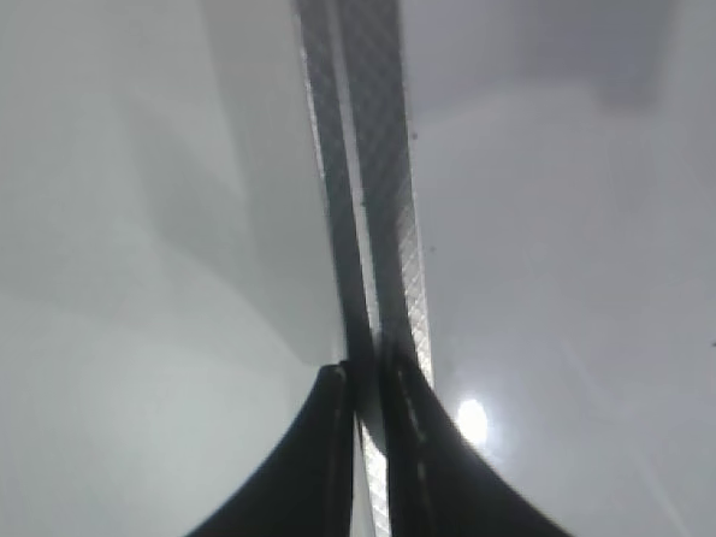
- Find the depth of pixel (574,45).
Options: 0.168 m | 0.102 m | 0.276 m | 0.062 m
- 0.102 m
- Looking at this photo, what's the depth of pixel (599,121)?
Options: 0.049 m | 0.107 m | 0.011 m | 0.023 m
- 0.107 m
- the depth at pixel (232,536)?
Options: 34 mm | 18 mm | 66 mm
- 66 mm
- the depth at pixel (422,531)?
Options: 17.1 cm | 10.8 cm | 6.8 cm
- 6.8 cm
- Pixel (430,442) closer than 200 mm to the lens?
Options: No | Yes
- Yes
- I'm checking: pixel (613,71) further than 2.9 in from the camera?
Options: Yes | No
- Yes
